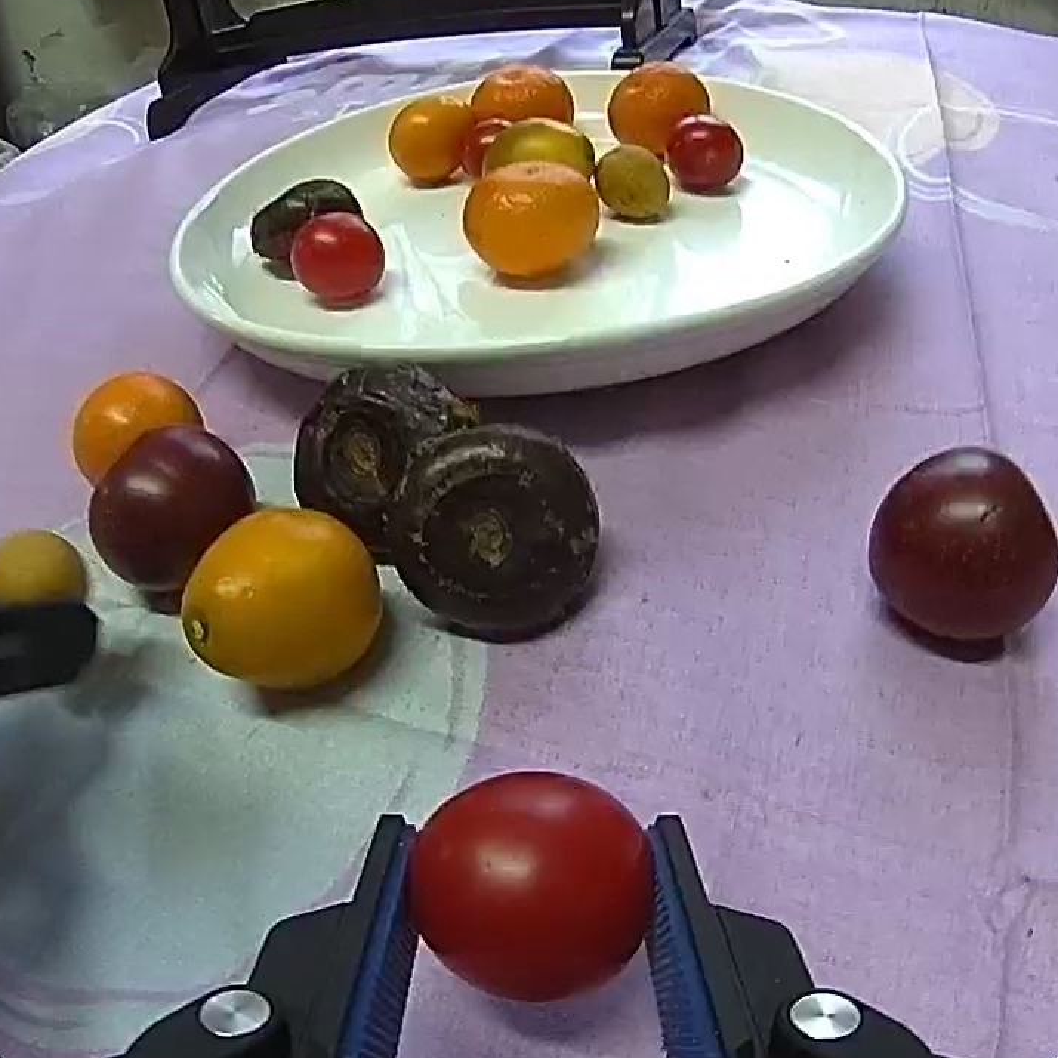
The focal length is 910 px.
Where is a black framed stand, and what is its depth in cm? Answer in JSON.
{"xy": [218, 42], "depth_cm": 55.9}
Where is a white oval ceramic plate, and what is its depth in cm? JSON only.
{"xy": [745, 262], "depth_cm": 28.3}
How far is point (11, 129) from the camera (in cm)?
133.3
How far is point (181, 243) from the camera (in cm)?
28.1
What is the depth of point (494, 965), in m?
0.104
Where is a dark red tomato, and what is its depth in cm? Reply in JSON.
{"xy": [530, 870], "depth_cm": 10.3}
